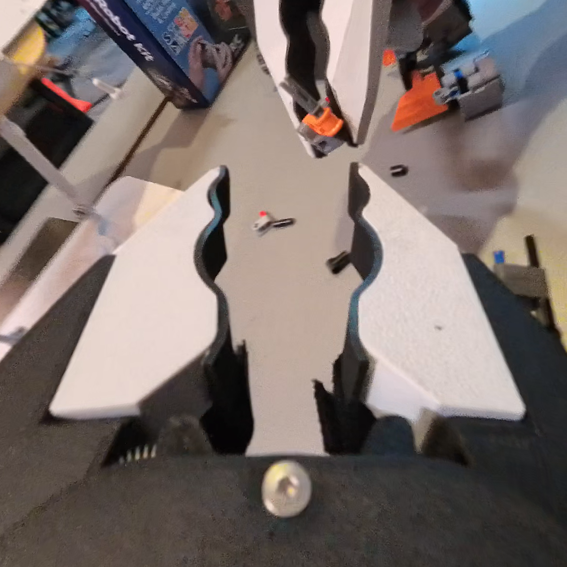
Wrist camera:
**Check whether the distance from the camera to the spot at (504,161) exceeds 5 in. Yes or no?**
yes

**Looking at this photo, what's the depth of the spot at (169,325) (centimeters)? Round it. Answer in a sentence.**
In camera coordinates, the spot at (169,325) has a depth of 8 cm.

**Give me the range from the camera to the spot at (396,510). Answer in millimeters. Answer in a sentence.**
The spot at (396,510) appears at a camera distance of 53 mm.

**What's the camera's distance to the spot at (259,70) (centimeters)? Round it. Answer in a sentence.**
The distance between the lens and the spot at (259,70) is 42 cm.

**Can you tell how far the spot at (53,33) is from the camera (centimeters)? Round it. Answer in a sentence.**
From the viewpoint of this photo, the spot at (53,33) is 444 cm away.

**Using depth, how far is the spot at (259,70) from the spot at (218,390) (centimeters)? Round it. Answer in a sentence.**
The straight-line distance between the spot at (259,70) and the spot at (218,390) is 43 cm.

